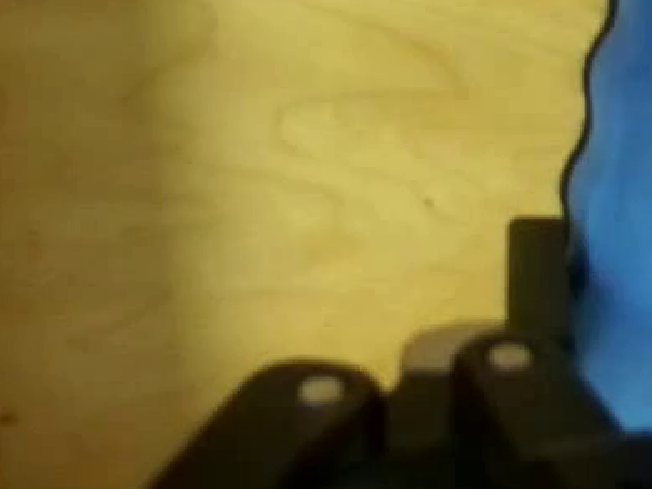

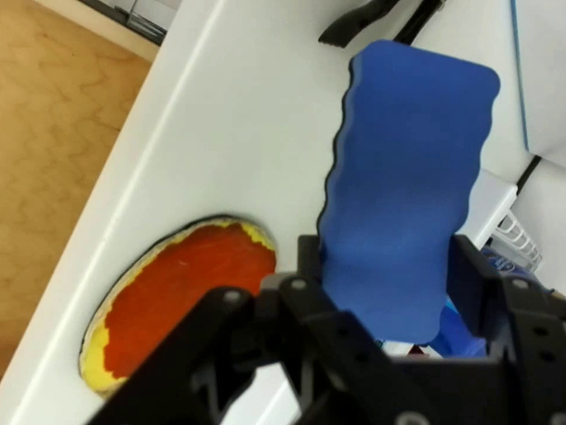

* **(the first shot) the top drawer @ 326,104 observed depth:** 261 mm
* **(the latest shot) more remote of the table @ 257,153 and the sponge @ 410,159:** The table
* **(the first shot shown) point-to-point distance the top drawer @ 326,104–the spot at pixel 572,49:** 55 mm
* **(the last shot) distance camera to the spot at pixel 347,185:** 155 mm
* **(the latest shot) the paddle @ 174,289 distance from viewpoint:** 315 mm
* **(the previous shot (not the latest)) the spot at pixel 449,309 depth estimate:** 287 mm
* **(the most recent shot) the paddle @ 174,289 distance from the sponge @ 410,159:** 216 mm
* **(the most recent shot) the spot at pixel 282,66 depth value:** 294 mm
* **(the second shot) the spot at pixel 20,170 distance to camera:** 383 mm
